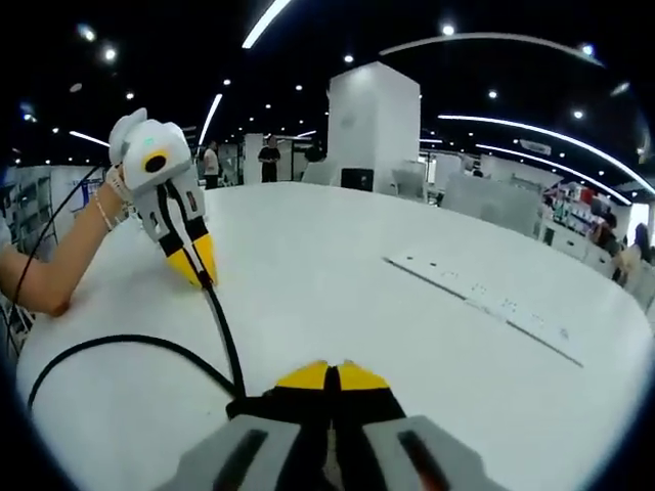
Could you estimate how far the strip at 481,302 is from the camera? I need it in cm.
Approximately 19.0 cm.
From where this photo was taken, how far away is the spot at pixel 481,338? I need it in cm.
Close to 14.3 cm.
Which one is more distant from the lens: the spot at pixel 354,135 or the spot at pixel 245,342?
Probably the spot at pixel 354,135.
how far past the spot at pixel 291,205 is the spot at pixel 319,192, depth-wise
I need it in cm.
32.3 cm behind.
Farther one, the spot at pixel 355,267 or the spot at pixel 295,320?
The spot at pixel 355,267 is further.
